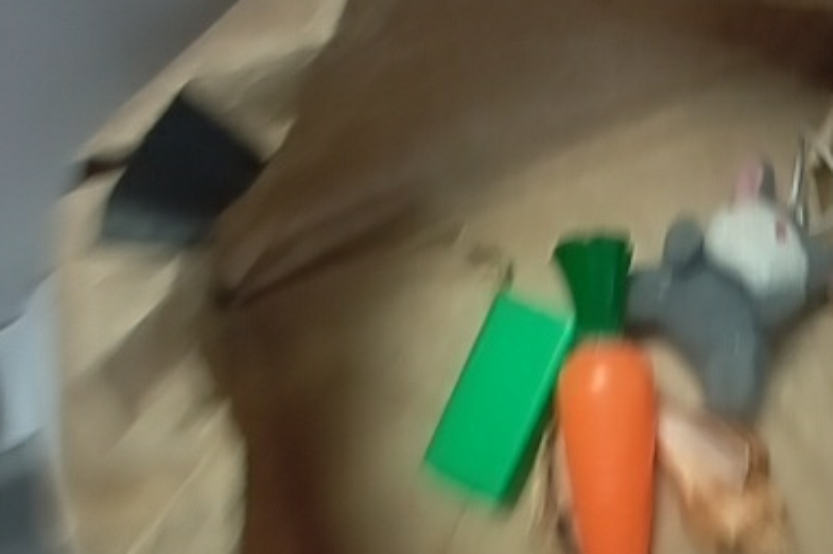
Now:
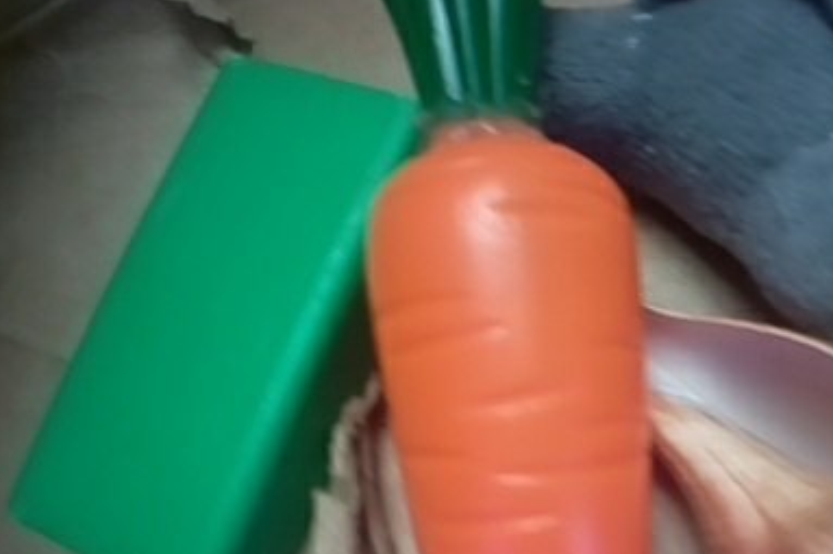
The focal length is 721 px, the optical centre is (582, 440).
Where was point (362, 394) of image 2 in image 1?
[549, 428]
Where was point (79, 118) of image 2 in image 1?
[418, 286]
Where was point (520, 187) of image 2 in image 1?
[611, 369]
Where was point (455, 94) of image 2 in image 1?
[590, 324]
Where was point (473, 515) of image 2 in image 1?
[590, 483]
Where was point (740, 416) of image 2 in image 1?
[693, 447]
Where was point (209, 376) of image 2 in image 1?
[498, 425]
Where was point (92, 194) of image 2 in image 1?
[428, 325]
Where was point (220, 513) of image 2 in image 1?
[502, 474]
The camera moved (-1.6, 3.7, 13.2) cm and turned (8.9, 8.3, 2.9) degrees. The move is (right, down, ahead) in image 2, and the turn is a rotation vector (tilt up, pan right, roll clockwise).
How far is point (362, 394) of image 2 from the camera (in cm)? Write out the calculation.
Match in image 1: (549, 428)
Lens distortion: small
Corrected for the turn = (549, 428) rotated by (-8.9, -8.3, -2.9) degrees = (444, 546)
Disparity in y = 546 − 394 = 152 px
Pixels from centre = 546 − 440 = 106 px
Depth = (focal length × move down − pixels from centre × move ahead) ÷ disparity = (721 × 3.7 − 106 × 13.2) ÷ 152 = (2667.7 − 1399.2) ÷ 152 = 1268.5 ÷ 152 = 8.3 cm
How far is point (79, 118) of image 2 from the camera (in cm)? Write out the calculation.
Match in image 1: (418, 286)
Lens distortion: too large to triangulate
Depth by eye ≈ 10.1 cm
